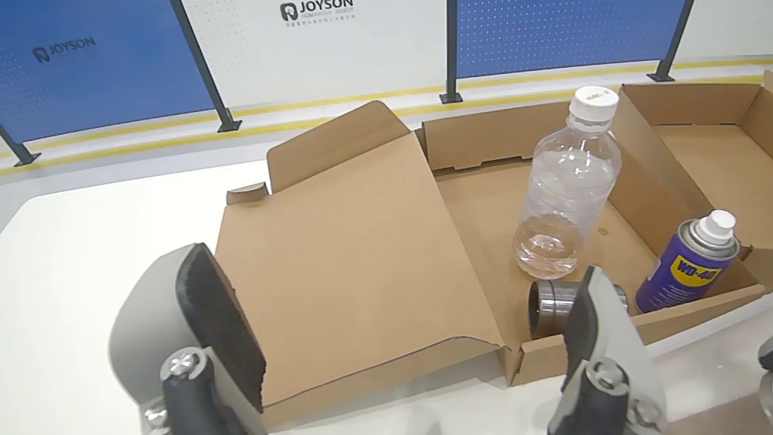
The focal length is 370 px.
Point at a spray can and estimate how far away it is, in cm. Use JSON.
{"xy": [706, 245], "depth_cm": 26.1}
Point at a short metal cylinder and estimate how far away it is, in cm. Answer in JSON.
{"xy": [550, 299], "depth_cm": 29.7}
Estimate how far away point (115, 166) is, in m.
2.120
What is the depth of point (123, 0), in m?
1.785
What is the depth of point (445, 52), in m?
2.148
